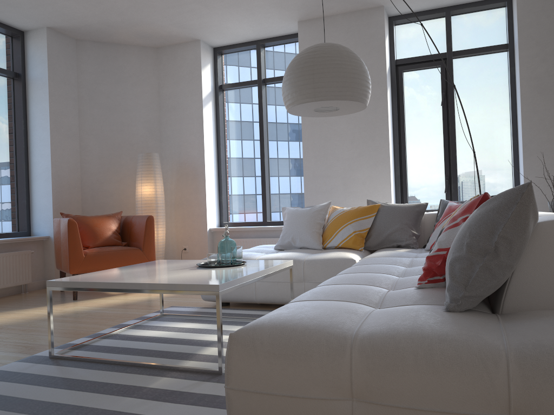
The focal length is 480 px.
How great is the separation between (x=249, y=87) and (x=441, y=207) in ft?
10.8

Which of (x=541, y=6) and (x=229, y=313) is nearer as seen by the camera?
(x=229, y=313)

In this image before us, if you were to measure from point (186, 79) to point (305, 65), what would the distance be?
3.52 meters

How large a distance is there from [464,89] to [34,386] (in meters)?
5.03

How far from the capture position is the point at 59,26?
18.1 ft

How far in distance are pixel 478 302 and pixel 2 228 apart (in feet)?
17.5

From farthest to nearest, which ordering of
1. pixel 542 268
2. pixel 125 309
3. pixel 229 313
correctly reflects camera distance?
pixel 125 309 → pixel 229 313 → pixel 542 268

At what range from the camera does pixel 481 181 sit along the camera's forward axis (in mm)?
5357

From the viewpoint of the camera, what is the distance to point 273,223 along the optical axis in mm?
6113

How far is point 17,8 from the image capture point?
4.99 meters

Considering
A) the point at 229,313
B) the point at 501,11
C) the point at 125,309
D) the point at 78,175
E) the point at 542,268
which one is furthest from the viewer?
the point at 78,175

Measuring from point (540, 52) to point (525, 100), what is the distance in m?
0.48

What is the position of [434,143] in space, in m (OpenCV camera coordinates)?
(1.82, -0.74, 5.53)

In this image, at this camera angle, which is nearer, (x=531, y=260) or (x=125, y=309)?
(x=531, y=260)

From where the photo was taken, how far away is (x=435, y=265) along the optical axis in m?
2.04

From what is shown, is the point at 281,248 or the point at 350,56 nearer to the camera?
the point at 350,56

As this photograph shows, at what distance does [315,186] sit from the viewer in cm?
556

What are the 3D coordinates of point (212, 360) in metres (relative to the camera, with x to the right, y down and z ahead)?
(-0.34, 0.81, 2.54)

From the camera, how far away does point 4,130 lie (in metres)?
5.46

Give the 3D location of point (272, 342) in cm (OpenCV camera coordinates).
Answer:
(-1, 42, 148)

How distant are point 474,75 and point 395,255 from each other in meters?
2.92

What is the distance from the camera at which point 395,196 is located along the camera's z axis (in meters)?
5.55

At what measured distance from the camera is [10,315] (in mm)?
3990
